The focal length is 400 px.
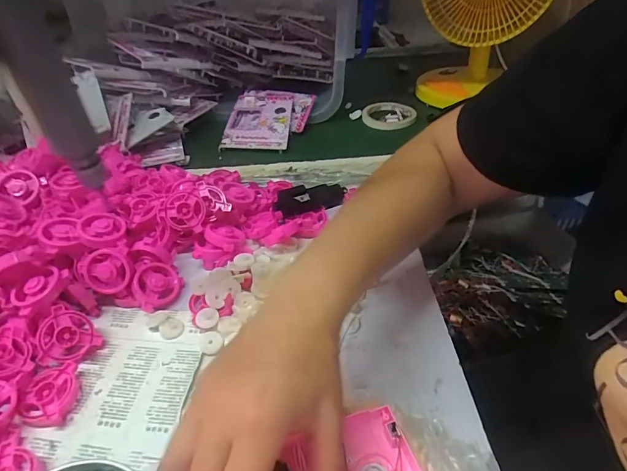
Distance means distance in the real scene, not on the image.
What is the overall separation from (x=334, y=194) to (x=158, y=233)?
23.5 centimetres

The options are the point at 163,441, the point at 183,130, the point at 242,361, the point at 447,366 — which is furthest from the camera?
the point at 183,130

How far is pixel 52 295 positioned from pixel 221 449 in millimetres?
292

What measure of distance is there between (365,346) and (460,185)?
0.588ft

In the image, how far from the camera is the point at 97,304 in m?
0.437

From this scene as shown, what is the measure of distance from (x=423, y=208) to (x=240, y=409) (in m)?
0.210

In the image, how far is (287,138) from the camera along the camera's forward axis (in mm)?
695

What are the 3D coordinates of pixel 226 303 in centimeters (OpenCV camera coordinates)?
(-9.1, 7.1, 41.8)

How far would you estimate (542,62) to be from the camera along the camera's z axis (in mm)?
293

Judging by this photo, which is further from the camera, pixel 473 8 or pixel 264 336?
pixel 473 8

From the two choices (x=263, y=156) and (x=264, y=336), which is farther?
(x=263, y=156)

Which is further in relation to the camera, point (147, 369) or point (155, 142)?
point (155, 142)

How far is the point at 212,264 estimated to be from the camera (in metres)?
0.485

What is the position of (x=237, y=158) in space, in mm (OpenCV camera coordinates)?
(-124, -125, 654)

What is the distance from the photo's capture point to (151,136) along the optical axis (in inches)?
26.98

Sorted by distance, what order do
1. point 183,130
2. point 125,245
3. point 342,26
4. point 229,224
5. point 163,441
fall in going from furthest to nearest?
point 183,130 > point 342,26 > point 229,224 > point 125,245 > point 163,441

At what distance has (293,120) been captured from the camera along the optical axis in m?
0.719

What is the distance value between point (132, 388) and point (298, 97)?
58.9 centimetres

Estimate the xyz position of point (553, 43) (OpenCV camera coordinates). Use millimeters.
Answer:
(170, -135, 284)

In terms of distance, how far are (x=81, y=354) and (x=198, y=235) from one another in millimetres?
170

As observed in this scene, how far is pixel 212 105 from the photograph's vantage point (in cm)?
77.5

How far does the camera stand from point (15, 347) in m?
0.380

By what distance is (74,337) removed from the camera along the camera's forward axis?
395 millimetres
